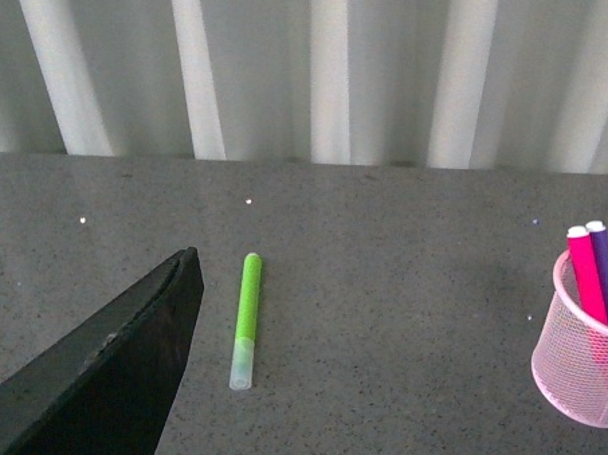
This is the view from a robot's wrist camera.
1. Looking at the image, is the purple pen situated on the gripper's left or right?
Right
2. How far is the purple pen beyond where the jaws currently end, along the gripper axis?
22.1 cm
